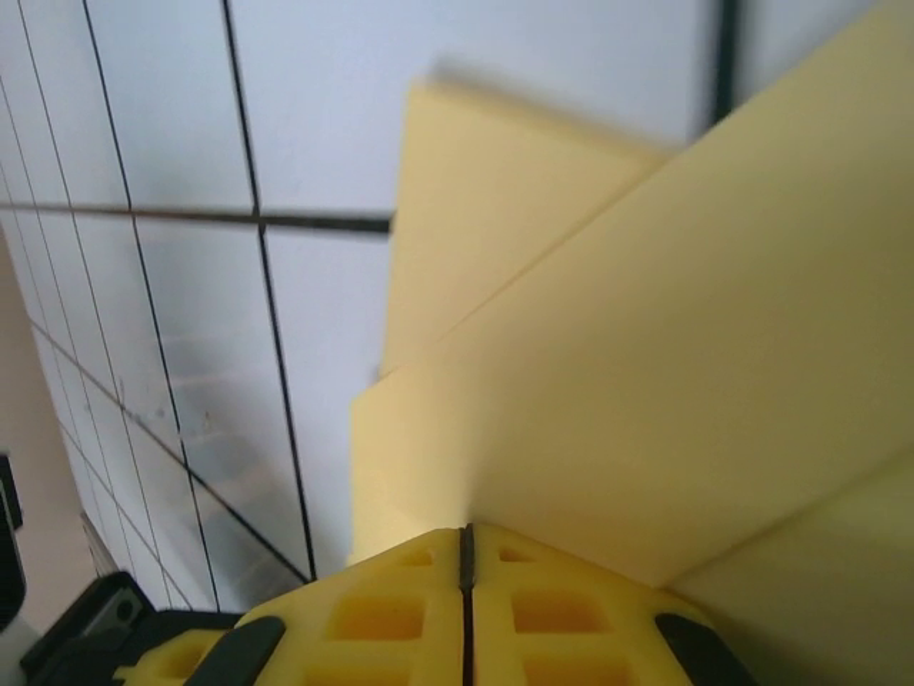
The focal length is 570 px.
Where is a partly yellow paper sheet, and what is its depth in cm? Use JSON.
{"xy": [696, 370], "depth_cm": 5.9}
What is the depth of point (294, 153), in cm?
10.7
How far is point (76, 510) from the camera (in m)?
0.600
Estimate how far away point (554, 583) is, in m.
0.070
